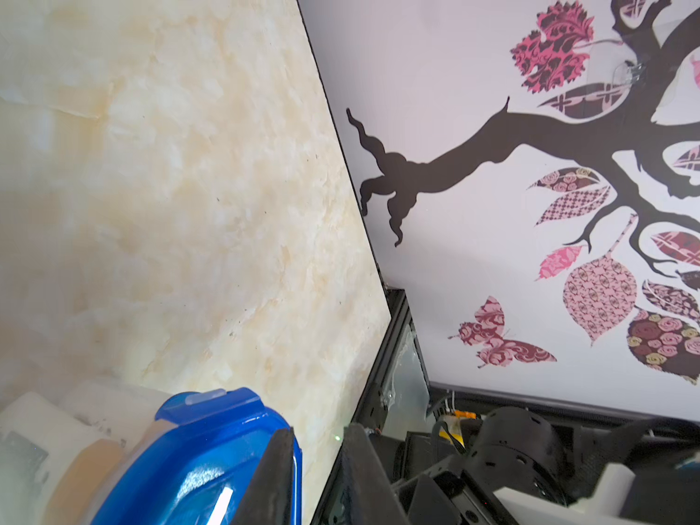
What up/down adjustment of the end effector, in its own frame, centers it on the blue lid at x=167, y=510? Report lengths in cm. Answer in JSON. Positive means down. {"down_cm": 0.8}
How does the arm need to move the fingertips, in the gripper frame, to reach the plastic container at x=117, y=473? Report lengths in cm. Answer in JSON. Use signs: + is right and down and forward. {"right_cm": -5.7, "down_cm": 0.2, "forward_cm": -0.7}
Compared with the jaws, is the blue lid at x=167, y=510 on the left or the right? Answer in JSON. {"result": "left"}
